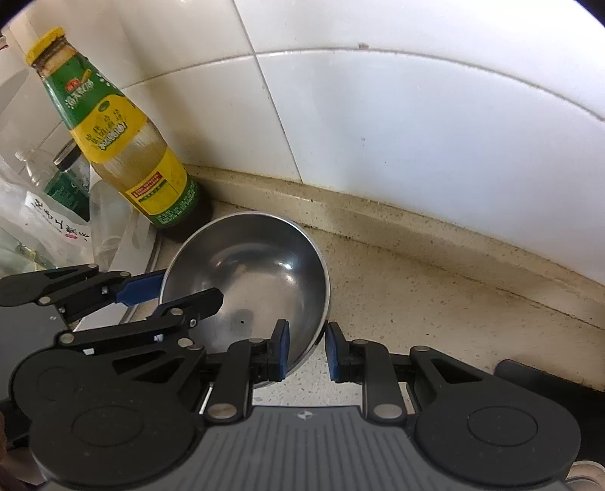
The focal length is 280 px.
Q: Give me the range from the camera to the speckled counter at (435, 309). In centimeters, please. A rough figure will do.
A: 20 centimetres
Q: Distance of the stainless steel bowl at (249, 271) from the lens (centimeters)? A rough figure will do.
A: 18 centimetres
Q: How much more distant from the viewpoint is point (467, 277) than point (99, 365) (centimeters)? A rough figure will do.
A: 12 centimetres
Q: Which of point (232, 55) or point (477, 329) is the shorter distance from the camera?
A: point (232, 55)
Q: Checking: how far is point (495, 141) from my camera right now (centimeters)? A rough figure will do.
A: 11 centimetres
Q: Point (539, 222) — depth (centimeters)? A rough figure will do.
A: 13 centimetres
